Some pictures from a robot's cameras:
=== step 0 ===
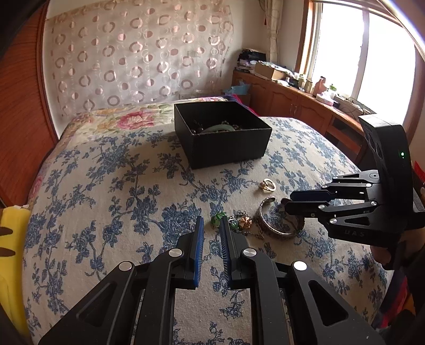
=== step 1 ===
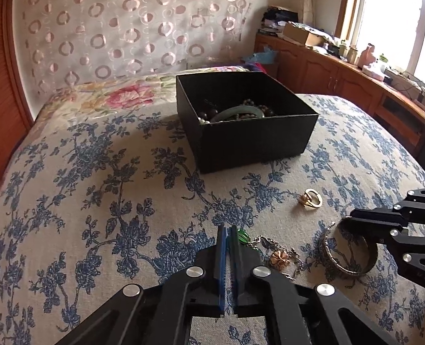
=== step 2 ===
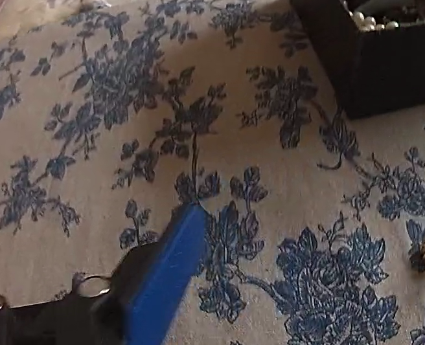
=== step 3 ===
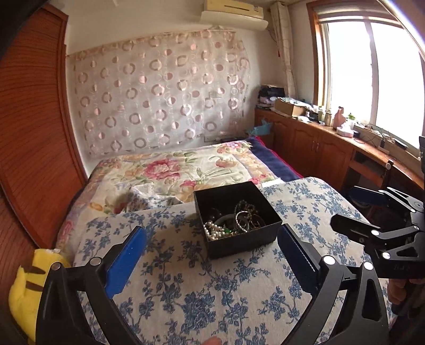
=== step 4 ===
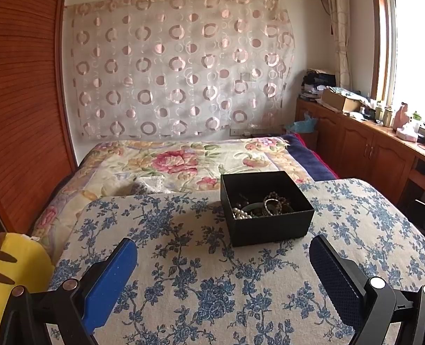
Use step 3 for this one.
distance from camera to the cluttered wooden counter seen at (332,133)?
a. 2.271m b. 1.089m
b
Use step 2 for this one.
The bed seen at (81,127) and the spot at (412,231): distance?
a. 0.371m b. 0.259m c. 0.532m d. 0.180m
d
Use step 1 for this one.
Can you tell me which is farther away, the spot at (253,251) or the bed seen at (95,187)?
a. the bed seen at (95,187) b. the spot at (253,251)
a
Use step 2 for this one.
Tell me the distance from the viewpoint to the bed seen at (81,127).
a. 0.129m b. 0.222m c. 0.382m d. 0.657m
b
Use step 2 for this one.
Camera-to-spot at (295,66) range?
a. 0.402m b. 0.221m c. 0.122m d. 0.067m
b
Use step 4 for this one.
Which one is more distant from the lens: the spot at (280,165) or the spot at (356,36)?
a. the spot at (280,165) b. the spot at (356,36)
b
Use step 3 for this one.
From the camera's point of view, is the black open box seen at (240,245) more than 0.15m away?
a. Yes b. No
a
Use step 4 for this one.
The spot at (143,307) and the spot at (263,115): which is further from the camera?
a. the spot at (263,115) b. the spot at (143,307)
a
